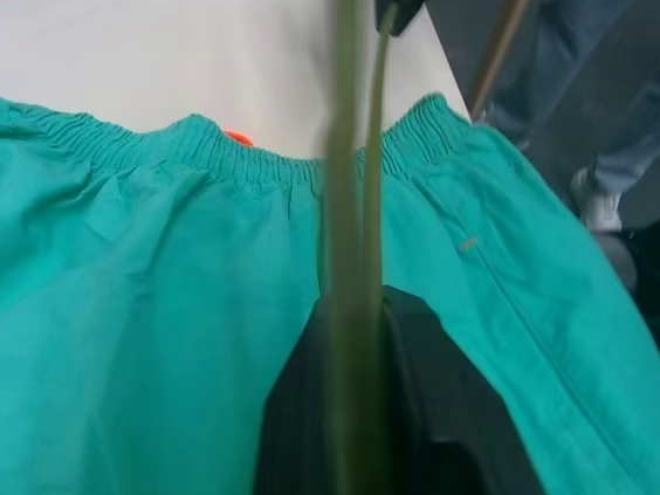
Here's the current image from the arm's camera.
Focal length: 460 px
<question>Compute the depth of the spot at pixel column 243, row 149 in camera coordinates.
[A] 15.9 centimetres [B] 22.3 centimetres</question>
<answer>[B]</answer>
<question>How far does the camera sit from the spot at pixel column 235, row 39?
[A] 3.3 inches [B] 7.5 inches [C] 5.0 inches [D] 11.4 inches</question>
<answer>[D]</answer>
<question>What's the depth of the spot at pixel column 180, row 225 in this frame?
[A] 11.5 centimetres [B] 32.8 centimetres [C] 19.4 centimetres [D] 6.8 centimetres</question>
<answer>[C]</answer>
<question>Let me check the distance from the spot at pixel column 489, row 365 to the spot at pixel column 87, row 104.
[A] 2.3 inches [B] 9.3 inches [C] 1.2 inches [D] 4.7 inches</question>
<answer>[B]</answer>
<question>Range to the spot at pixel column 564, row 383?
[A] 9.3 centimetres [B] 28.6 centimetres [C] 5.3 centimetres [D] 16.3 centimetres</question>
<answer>[D]</answer>
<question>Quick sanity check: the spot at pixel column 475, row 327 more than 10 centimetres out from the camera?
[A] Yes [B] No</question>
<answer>[A]</answer>
